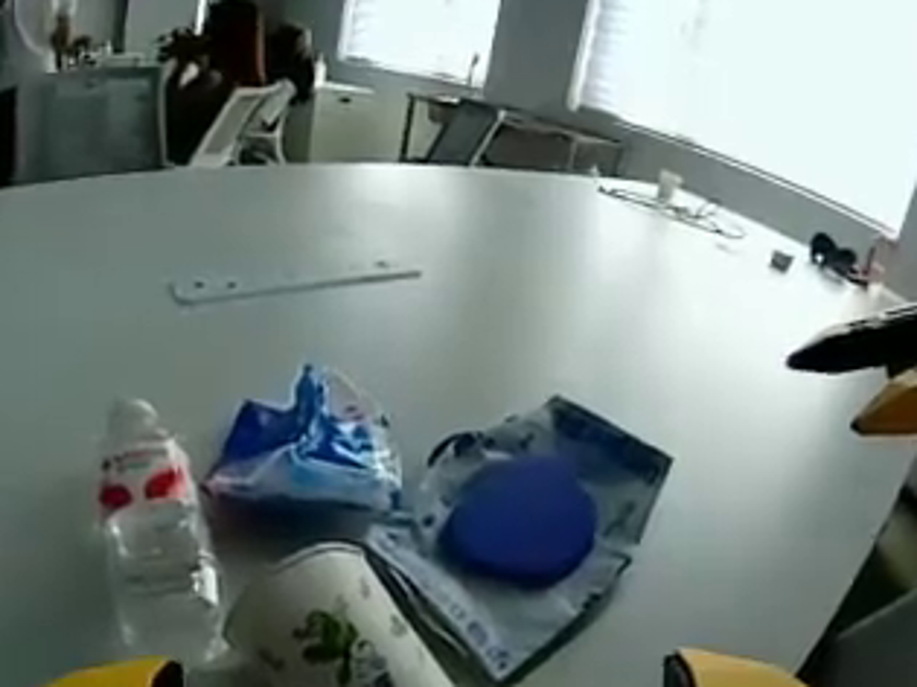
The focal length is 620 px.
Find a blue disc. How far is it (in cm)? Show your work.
Location: (519, 528)
Edge pixels: (462, 496), (592, 540)
Size in pixels = √((592 - 462)² + (540 - 496)²) = 137 px
Physical size ≈ 8.3 cm
Depth = focal length × physical size / size in pixels = 620 × 8.3 / 137 = 37.6 cm
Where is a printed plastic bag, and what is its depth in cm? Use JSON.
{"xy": [286, 470], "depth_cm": 30.6}
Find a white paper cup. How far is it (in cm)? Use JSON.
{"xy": [321, 630], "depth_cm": 22.2}
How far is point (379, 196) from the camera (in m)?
1.056
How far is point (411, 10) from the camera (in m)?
3.580
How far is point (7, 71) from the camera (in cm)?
181.7
